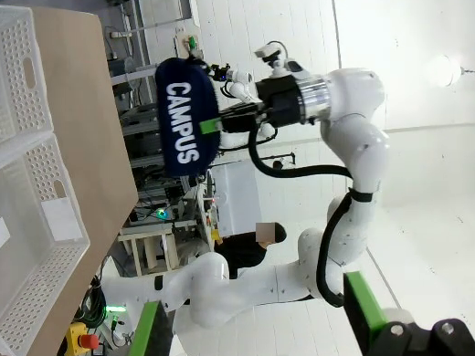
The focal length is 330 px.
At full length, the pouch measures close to 20.4 cm.
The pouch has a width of 10.4 cm.
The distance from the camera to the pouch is 54.8 cm.
